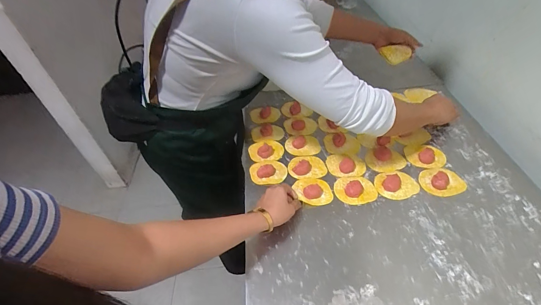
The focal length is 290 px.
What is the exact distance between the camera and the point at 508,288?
1.530ft

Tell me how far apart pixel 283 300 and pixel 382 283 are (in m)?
0.17

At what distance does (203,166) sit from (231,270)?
73.4cm

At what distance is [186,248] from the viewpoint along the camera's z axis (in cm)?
39.4

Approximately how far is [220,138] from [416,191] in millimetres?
463

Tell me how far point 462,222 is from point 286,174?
1.191 feet

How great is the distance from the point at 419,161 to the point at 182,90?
550mm

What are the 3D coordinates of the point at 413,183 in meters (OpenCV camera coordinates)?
(0.307, 0.066, 0.624)

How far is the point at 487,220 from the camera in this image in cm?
54.9

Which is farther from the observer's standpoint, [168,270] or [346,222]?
[346,222]

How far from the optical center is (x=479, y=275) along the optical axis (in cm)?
48.6

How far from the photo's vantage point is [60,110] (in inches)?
56.29

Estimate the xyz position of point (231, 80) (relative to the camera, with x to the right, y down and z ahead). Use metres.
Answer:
(-0.077, -0.143, 0.578)

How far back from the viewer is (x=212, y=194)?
0.85 metres

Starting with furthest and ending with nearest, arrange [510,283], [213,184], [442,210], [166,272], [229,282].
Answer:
[229,282], [213,184], [442,210], [510,283], [166,272]

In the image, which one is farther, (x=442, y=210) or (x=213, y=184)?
(x=213, y=184)

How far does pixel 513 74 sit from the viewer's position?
0.81 m

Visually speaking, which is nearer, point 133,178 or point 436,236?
point 436,236

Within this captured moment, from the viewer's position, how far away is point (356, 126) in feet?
1.74

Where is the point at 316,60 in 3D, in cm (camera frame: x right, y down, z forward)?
(7.5, -15.0, 47.1)

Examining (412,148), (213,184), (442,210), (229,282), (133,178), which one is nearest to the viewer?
(442,210)

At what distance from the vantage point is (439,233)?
543mm

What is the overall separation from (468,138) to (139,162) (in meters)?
1.69
